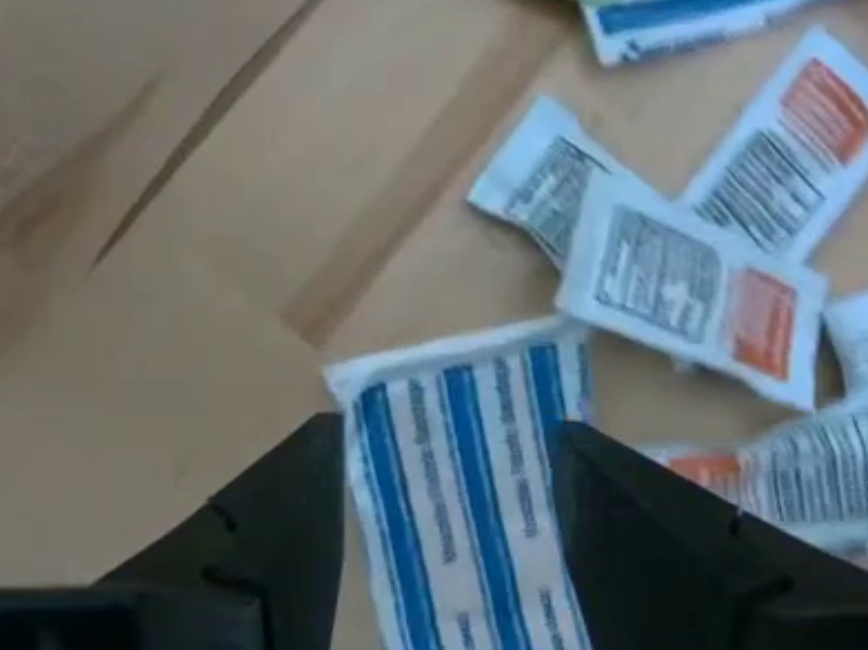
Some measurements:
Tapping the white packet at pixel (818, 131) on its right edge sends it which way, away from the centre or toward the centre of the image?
Toward the centre.

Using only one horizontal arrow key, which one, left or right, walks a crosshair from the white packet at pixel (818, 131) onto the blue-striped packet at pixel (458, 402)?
Left.

